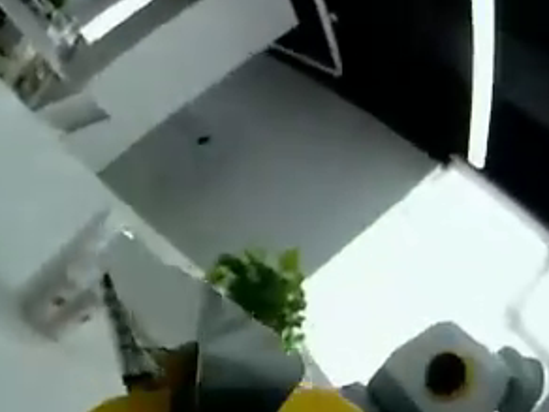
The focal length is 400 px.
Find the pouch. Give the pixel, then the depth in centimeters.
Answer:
(234, 379), 8.7 centimeters

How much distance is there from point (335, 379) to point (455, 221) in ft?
4.52

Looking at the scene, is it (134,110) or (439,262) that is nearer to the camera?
(439,262)

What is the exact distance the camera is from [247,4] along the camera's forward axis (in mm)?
2865

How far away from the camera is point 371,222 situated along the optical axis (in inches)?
112.14

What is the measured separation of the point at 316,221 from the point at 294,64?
1.89 metres

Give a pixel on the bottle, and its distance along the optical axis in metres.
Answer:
(72, 288), 0.427 metres

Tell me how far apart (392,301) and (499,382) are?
251.4 cm

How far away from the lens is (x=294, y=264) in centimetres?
131.2

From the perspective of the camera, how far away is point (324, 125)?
344.8 centimetres

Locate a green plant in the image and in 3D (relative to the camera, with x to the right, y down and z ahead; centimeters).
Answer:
(260,286), at (-4.2, 25.1, 122.5)

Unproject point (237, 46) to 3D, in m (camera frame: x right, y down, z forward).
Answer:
(-0.275, -1.291, 3.037)

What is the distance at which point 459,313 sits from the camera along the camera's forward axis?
7.653ft

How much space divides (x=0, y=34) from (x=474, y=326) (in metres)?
4.83

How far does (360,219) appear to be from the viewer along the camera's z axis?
2883mm

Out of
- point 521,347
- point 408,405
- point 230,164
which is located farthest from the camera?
point 230,164

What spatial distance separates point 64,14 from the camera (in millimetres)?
4349

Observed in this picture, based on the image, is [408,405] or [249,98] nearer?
[408,405]

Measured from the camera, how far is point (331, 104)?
11.684 ft

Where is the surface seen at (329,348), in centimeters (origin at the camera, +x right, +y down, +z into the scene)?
(37.3, 91.9, 245.5)
